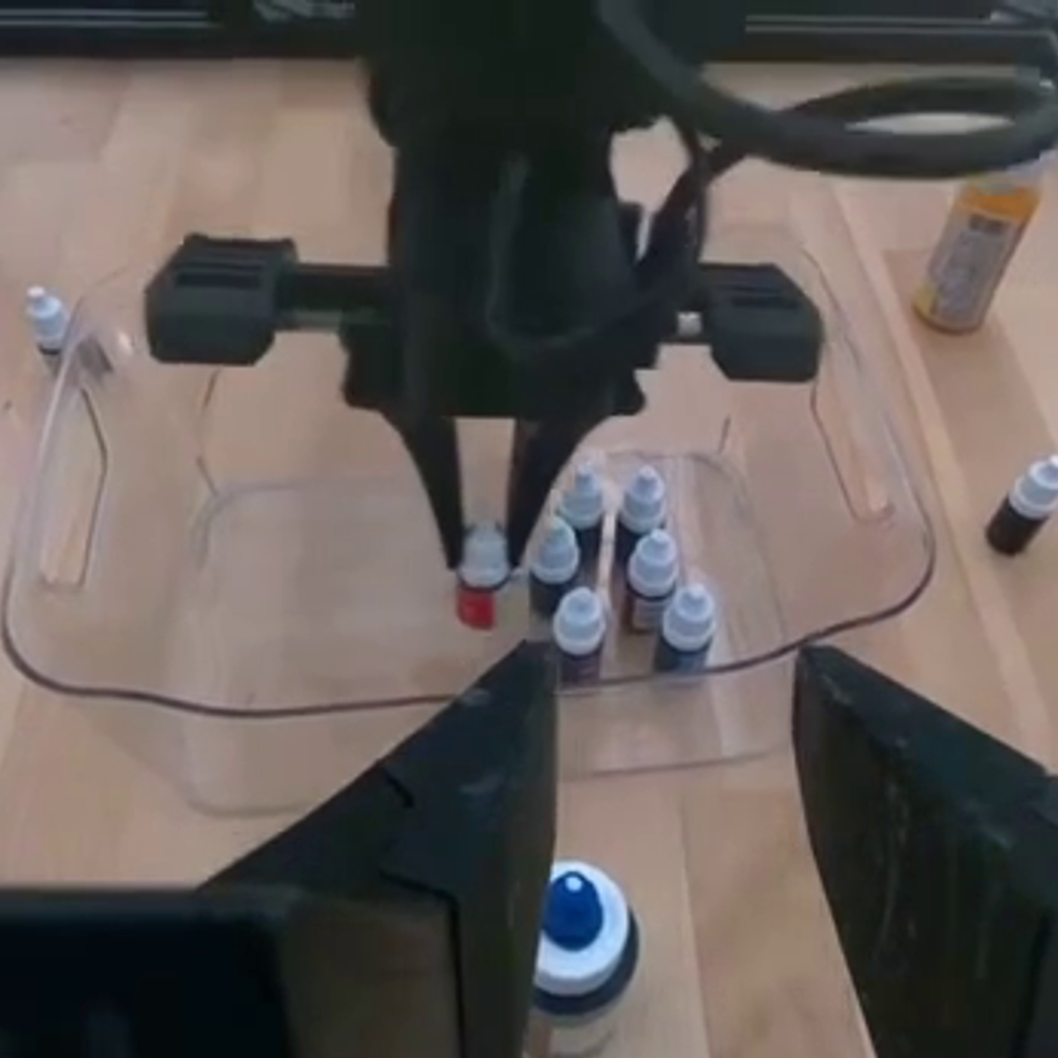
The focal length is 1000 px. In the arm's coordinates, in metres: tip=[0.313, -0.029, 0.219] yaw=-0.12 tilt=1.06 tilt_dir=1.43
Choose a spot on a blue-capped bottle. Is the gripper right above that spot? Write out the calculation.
Blue-capped bottle: pixel (573, 955)
Where the gripper would land: below the picture
Error right in the picture ≈ -0.006 m
Error up in the picture ≈ 0.019 m
Picture right, in the arm's axes = (cos(yaw), sin(yaw)) = (cos(-0.12), sin(-0.12)) = (0.993, -0.120)
Picture up, in the arm's axes = (-sin(yaw), cos(yaw)) = (0.120, 0.993)
Move = error right × picture right + error up × picture up = -0.006 × (0.993, -0.120) + 0.019 × (0.120, 0.993) = (-0.004, 0.020) m
New position = tip + move = (0.313, -0.029) + (-0.004, 0.020) = (0.309, -0.009) m
Distance to move = √((-0.004)² + 0.020²) = 0.02040 m
Lined up (within 0.02 m)? 0.02040 ≥ 0.02, so no
